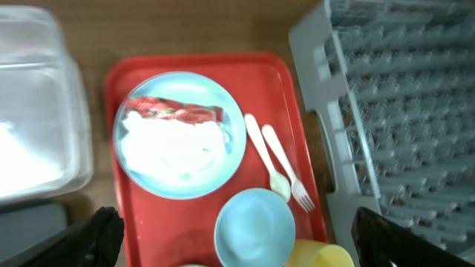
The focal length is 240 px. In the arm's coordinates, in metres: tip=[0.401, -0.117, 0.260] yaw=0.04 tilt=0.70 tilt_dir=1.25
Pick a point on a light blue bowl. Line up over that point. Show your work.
Light blue bowl: pixel (254, 228)
Where the gripper would land: (184, 191)
Error right in the image ≈ 0.111 m
Error up in the image ≈ -0.057 m
Image right, in the arm's axes = (cos(yaw), sin(yaw)) = (cos(0.04), sin(0.04)) = (0.999, 0.040)
Image up, in the arm's axes = (-sin(yaw), cos(yaw)) = (-0.040, 0.999)
Move = error right × image right + error up × image up = 0.111 × (0.999, 0.040) + (-0.057) × (-0.040, 0.999) = (0.113, -0.053) m
Goal = tip + move = (0.401, -0.117) + (0.113, -0.053) = (0.514, -0.170) m
Length of the move = √(0.113² + (-0.053)²) = 0.125 m
Already lined up (within 0.02 m)? 0.125 ≥ 0.02, so no
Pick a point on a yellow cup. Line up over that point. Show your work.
Yellow cup: pixel (314, 254)
Where the gripper would land: (184, 191)
Error right in the image ≈ 0.166 m
Error up in the image ≈ -0.080 m
Image right, in the arm's axes = (cos(yaw), sin(yaw)) = (cos(0.04), sin(0.04)) = (0.999, 0.040)
Image up, in the arm's axes = (-sin(yaw), cos(yaw)) = (-0.040, 0.999)
Move = error right × image right + error up × image up = 0.166 × (0.999, 0.040) + (-0.080) × (-0.040, 0.999) = (0.169, -0.073) m
Goal = tip + move = (0.401, -0.117) + (0.169, -0.073) = (0.570, -0.190) m
Length of the move = √(0.169² + (-0.073)²) = 0.184 m
Already lined up (within 0.02 m)? 0.184 ≥ 0.02, so no
